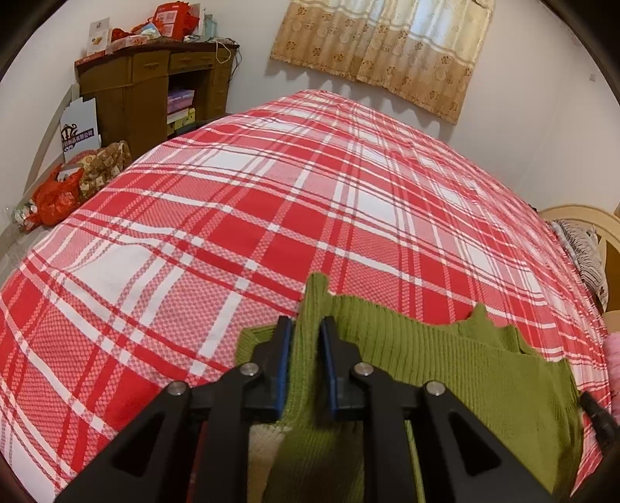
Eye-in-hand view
Give a pixel on the brown desk, and its distance along the optical axis in inches.
=> (155, 88), 32 inches
Between the point at (230, 415) and the point at (321, 75), what's closest to the camera?
=> point at (230, 415)
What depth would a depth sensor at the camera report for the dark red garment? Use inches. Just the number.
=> Not found.
Give the 3D distance separating the point at (455, 281) and the bed at (271, 201). Use inches. Just the number.
=> 7
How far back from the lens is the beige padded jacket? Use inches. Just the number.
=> No beige padded jacket in this image.
